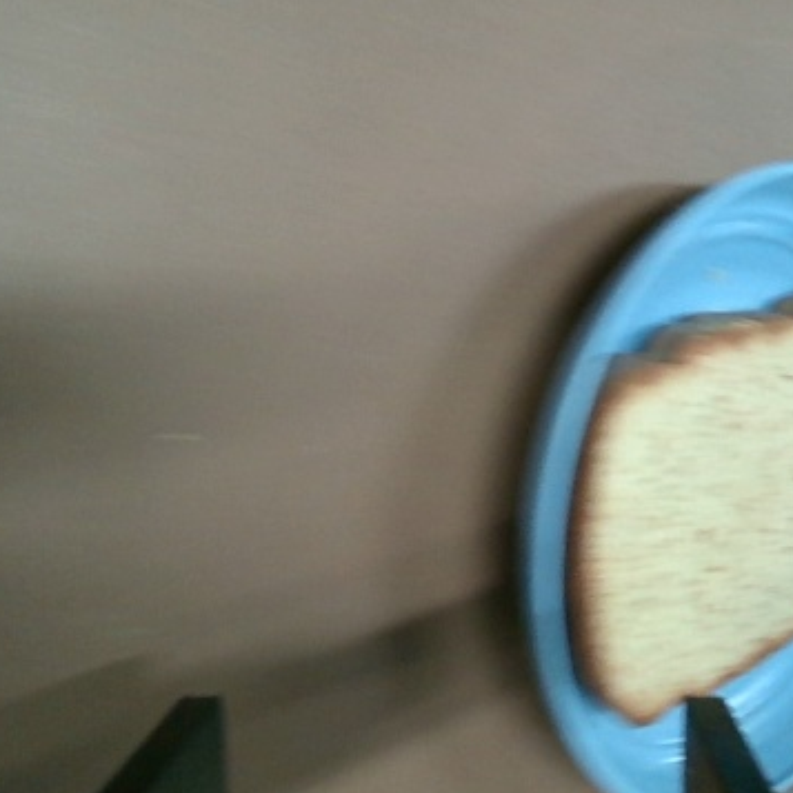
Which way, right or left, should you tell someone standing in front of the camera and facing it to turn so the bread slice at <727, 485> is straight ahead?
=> left
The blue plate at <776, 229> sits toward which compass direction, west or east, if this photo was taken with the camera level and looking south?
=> west
